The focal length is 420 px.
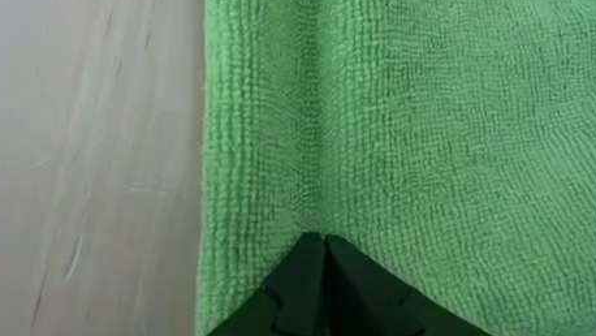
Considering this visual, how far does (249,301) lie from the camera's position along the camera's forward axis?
69 mm

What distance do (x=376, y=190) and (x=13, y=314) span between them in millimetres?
86

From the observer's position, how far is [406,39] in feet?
0.390

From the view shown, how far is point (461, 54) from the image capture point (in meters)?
0.125

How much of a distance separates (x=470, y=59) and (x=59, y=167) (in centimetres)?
11.3

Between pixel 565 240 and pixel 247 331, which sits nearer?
pixel 247 331

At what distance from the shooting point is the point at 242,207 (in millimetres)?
94

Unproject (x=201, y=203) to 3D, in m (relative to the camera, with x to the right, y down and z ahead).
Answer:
(-0.022, 0.008, 0.095)

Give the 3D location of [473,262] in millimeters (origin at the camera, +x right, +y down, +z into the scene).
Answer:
(47, 25, 114)

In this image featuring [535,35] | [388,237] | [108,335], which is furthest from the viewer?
[535,35]

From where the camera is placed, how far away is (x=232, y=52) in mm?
100

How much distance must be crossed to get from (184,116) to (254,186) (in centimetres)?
2.3

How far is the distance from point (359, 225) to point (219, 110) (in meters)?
0.046

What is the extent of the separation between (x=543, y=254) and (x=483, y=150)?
0.108 feet

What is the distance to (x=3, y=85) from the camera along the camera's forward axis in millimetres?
85

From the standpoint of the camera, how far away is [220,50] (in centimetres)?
10.0

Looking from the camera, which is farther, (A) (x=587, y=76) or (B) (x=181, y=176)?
(A) (x=587, y=76)

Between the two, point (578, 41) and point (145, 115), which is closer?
point (145, 115)

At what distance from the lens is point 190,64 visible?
0.099 meters

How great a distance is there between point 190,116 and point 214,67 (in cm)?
1.3

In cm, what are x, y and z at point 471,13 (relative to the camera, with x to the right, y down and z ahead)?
(5.2, -4.6, 12.8)

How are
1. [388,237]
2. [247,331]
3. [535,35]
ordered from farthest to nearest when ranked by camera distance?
[535,35], [388,237], [247,331]

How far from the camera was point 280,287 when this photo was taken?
75 millimetres
